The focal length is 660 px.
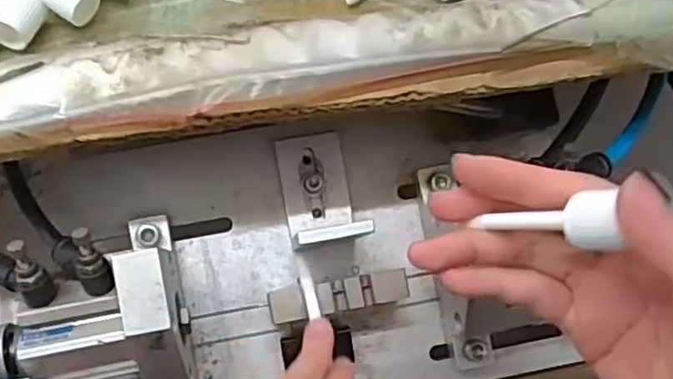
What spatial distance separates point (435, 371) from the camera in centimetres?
36.1

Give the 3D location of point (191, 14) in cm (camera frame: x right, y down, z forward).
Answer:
(-6.6, -7.9, 29.9)

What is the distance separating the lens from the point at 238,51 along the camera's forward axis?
27.9cm

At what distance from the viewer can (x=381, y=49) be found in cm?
28.4

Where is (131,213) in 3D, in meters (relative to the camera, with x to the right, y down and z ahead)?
(-0.112, 0.013, 0.354)

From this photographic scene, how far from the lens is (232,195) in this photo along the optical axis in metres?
0.359

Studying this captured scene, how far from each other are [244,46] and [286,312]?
0.129 metres

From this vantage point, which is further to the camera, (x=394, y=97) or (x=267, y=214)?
(x=267, y=214)

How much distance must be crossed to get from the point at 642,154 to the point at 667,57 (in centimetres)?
18.9

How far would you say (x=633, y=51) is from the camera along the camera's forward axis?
29.2 centimetres

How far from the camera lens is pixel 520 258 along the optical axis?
251mm

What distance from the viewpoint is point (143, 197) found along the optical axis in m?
0.356

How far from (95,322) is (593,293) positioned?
0.205m

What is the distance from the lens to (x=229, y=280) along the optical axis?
353 mm

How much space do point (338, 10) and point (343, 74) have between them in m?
0.044

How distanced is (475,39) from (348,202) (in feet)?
0.375

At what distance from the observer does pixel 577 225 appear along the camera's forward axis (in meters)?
0.208

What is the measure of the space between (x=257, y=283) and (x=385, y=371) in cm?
8.4

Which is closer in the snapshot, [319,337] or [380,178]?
[319,337]

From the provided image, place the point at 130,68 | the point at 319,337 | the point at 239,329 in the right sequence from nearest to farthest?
the point at 130,68, the point at 319,337, the point at 239,329

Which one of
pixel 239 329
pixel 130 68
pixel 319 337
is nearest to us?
pixel 130 68

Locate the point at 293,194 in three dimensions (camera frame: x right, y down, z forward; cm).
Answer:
(-2.4, 0.3, 35.9)

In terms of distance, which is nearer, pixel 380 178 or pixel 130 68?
pixel 130 68
